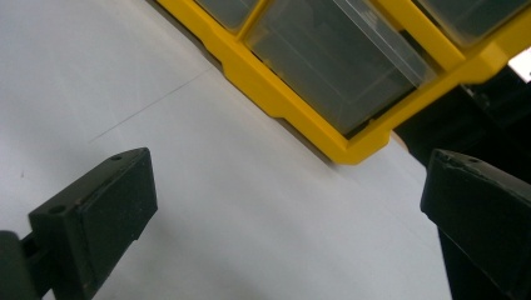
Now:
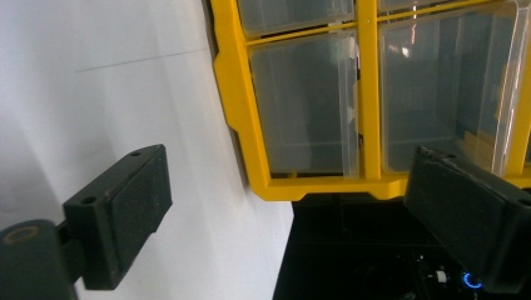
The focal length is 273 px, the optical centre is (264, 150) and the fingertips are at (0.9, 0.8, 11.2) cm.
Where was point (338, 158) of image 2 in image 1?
[402, 75]
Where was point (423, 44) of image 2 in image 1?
out of view
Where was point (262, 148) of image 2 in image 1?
[317, 117]
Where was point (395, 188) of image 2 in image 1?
[493, 54]
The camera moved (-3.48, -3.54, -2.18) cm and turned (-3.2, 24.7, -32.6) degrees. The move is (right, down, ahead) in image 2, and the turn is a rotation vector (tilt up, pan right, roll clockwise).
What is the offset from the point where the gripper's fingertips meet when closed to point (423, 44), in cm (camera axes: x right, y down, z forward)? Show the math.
In image 1: out of view, so can't triangulate
Estimated depth ≈ 18.2 cm
Right of the camera ≈ 10.8 cm
Down from the camera ≈ -7.2 cm
From the fingertips = (right, down, depth) − fingertips = (10.8, -7.2, 18.2) − (0.9, 0.8, 11.2) = (9.9, -8.0, 7.0) cm
Would the fingertips close on that exact spot? no
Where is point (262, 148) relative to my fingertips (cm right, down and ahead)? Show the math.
In image 1: (317, 117)
Lens distortion: small
Corrected for the turn = (317, 117) rotated by (3.2, -24.7, 32.6) degrees = (218, 103)
Shift in y = 103 − 148 = -45 px
Pixels from centre = 103 − 150 = -47 px
Depth = (focal length × move down − pixels from centre × move ahead) ÷ shift = (273 × (-3.54) − (-47) × (-2.18)) ÷ (-45) = (-966.42 − 102.46) ÷ (-45) = -1068.88 ÷ (-45) = 23.8 cm
Right of the camera = (x − centre x) × depth ÷ focal length = (262 − 264) × 23.8 ÷ 273 = -0.2 cm
Down from the camera = (y − centre y) × depth ÷ focal length = (148 − 150) × 23.8 ÷ 273 = -0.2 cm
From the fingertips = (right, down, depth) − fingertips = (-0.2, -0.2, 23.8) − (0.9, 0.8, 11.2) = (-1.1, -1.0, 12.6) cm
Would the fingertips close on that exact spot? no
